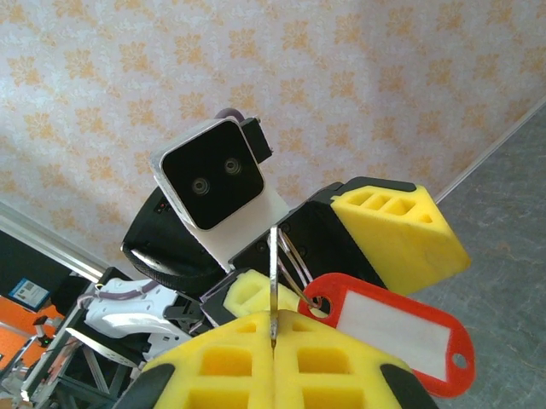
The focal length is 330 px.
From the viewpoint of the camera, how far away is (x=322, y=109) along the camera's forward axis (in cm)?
63.8

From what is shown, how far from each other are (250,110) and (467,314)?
1.594 ft

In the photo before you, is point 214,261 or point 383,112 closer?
point 214,261

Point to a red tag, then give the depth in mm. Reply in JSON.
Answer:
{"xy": [392, 327], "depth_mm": 95}

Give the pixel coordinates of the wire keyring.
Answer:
[297,265]

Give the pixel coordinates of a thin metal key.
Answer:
[273, 276]

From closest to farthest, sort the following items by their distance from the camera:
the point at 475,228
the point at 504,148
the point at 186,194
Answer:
the point at 186,194 < the point at 475,228 < the point at 504,148

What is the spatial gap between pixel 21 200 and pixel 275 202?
2.272 feet

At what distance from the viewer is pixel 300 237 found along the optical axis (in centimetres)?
17.1

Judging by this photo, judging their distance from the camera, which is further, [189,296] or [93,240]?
[93,240]

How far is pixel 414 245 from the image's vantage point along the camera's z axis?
0.126 m

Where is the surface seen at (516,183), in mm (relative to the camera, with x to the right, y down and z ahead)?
(389, -29, 535)

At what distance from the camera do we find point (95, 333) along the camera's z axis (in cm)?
42.5

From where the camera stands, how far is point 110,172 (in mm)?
646

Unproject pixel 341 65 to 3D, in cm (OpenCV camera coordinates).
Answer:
(12.0, -25.1, 61.0)

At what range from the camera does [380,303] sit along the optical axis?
0.098m

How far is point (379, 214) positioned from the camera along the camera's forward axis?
0.136 meters

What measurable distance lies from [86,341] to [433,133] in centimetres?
69.6

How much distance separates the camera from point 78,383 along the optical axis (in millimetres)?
2926

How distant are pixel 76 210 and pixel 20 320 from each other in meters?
3.717
